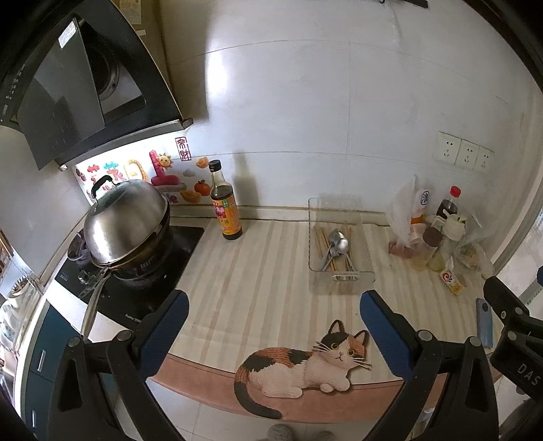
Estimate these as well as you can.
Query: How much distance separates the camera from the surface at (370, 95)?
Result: 360 millimetres
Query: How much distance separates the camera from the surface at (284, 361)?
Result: 351 millimetres
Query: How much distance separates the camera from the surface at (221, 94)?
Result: 417 millimetres
